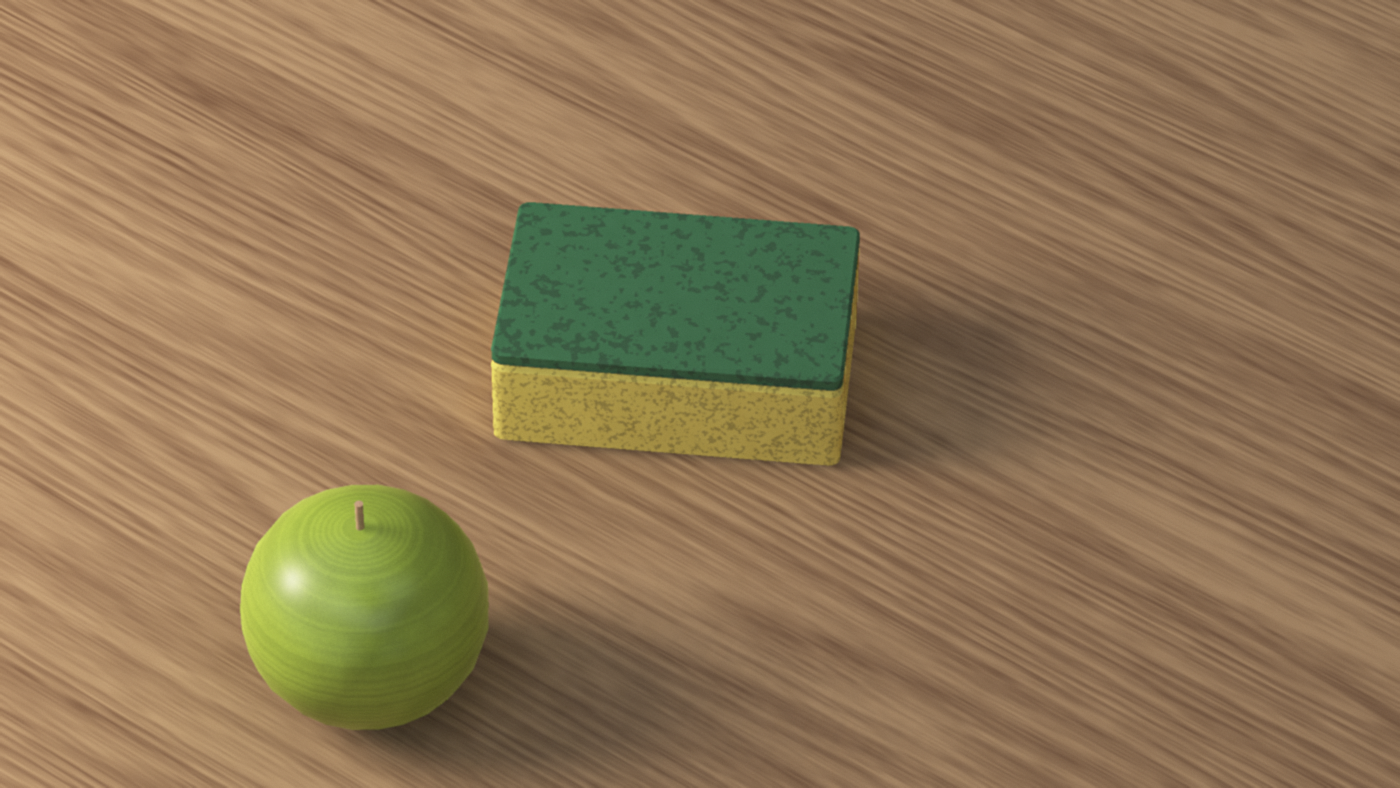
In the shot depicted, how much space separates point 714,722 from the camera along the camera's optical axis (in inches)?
56.54

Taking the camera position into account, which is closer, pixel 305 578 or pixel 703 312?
pixel 305 578

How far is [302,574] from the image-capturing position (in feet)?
4.565

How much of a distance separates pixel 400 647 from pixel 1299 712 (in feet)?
0.913

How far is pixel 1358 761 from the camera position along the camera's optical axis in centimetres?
142.7

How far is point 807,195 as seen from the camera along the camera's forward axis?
160.7 cm

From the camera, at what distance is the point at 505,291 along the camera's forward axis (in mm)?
1513

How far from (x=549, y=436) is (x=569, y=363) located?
3.4 centimetres

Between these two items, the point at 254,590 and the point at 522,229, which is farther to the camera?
the point at 522,229

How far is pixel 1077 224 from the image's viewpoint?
1598 mm

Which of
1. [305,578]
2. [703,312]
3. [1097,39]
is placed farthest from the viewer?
[1097,39]

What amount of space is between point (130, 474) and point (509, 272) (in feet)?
0.453

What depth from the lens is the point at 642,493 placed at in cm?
150.5

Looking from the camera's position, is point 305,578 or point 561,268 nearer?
point 305,578

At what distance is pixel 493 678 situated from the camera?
144.8 centimetres

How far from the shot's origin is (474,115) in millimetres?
1635

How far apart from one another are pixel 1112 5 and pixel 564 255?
0.865 ft

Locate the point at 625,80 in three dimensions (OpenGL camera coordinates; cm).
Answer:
(-2.6, 11.0, -164.9)

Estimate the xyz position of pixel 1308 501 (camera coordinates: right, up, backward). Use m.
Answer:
(0.195, -0.034, -1.505)

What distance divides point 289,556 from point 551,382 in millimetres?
137

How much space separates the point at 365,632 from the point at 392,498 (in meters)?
0.047

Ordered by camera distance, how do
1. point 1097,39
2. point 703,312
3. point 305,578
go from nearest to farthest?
point 305,578 < point 703,312 < point 1097,39

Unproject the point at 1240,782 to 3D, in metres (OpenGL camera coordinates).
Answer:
(0.163, -0.117, -1.421)
